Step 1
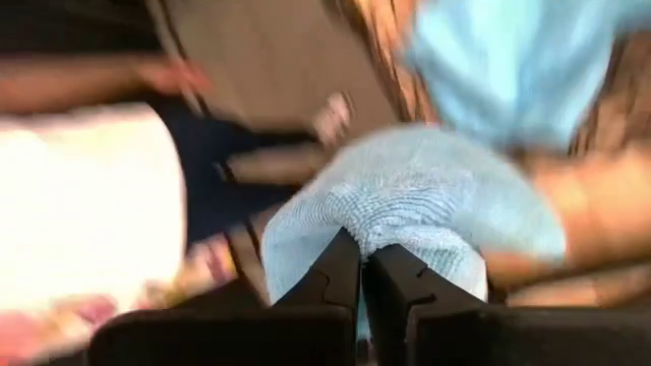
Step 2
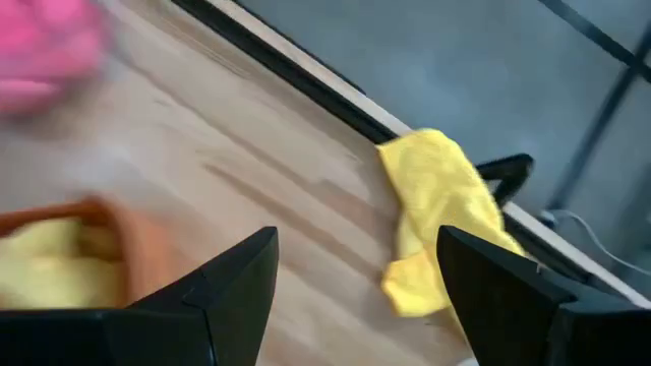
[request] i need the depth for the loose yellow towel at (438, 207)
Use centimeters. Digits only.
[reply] 37.4
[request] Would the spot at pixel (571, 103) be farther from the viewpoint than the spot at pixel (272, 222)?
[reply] yep
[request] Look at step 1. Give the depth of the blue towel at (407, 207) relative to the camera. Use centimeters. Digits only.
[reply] 10.3
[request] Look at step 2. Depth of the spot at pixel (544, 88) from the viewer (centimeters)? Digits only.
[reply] 149.5
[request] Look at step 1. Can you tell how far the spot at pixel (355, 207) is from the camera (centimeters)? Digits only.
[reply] 10.0
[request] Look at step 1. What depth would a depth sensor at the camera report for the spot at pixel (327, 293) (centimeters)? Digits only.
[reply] 6.3
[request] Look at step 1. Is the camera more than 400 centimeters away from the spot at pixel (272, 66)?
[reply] nope
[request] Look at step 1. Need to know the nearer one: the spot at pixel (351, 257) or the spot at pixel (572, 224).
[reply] spot at pixel (351, 257)
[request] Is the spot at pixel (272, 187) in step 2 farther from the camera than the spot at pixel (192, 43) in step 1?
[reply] nope
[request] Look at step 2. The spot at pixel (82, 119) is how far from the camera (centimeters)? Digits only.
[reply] 37.7
